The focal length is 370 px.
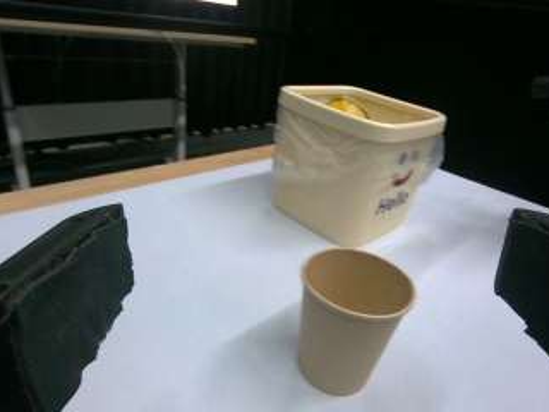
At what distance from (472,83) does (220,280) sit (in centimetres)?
118.8

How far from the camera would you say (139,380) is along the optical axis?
0.248 meters

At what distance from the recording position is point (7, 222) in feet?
1.278

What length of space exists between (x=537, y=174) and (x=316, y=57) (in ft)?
3.302

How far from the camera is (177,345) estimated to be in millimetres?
276

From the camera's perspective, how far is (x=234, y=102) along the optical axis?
117.92 inches

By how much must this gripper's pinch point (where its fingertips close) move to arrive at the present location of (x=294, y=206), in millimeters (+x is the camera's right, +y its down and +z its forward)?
(14, -6, 354)

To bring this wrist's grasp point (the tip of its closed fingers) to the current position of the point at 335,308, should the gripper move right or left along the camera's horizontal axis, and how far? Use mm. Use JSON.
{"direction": "right", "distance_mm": 24}

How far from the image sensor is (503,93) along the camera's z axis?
1135mm

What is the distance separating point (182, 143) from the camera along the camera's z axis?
81.52 inches

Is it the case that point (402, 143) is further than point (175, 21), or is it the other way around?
point (175, 21)

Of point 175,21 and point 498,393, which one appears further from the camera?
point 175,21

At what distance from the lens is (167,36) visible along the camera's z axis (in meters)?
1.344

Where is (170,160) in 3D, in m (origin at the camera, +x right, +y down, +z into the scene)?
(-0.623, -0.273, 2.244)

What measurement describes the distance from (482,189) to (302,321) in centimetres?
54.5

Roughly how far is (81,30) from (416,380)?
4.329 feet

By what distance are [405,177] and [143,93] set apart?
6.769 feet

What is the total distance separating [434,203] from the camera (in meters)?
0.576

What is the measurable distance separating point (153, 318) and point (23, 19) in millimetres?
1148

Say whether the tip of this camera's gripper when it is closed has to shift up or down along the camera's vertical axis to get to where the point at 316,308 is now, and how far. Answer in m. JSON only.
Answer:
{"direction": "down", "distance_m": 0.054}

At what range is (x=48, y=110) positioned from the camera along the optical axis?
1.696 m

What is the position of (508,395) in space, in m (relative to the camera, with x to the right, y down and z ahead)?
(0.174, 0.141, 0.272)

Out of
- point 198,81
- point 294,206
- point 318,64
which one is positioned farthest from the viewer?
point 198,81

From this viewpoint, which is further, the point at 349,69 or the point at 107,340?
the point at 349,69

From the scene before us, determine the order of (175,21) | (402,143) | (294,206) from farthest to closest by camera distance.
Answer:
(175,21)
(294,206)
(402,143)

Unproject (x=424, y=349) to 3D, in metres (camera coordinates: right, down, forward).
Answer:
(0.123, 0.118, 0.303)

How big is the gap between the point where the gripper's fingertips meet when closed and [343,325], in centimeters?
12.4
